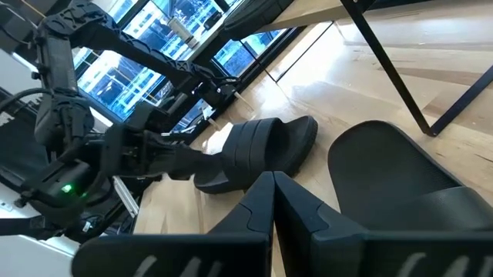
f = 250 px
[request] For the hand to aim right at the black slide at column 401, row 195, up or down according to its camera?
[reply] down
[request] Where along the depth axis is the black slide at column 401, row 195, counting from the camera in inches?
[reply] 8.3 in
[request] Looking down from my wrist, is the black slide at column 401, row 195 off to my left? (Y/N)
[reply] N
